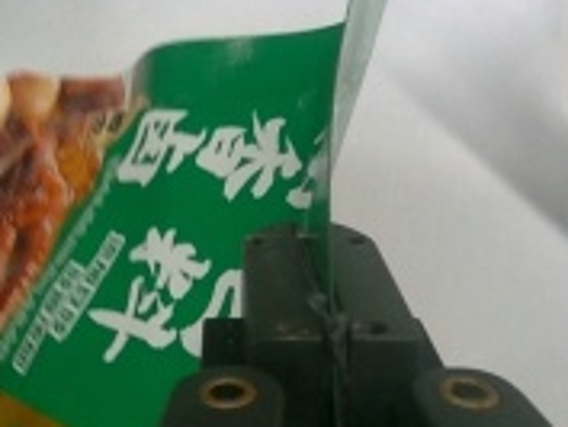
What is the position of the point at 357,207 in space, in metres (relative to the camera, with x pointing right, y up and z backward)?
(0.024, 0.002, -0.228)

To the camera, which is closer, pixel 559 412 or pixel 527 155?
pixel 559 412

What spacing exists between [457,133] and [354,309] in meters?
0.166

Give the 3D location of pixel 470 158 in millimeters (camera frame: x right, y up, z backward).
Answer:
(61, 18, -235)

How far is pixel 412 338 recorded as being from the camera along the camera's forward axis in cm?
8.1

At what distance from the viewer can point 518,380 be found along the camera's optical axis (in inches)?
7.54

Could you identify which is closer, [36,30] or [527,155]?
[527,155]

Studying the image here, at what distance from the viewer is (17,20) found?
29.8cm

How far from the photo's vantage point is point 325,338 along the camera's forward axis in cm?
8.1

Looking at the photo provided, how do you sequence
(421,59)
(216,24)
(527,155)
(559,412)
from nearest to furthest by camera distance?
1. (559,412)
2. (527,155)
3. (421,59)
4. (216,24)

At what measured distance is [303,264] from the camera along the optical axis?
107 millimetres

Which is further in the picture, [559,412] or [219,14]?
[219,14]

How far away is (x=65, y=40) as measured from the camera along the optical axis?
288 mm

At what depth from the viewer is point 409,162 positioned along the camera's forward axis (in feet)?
0.774

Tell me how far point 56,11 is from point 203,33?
2.76 inches

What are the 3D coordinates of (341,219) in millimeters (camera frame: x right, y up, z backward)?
(18, -2, -226)

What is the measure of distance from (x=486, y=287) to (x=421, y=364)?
0.440 feet

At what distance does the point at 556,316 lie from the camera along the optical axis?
7.92 inches

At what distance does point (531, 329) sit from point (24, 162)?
0.554 ft

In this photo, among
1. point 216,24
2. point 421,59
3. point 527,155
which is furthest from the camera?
point 216,24

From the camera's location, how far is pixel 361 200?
0.753 feet
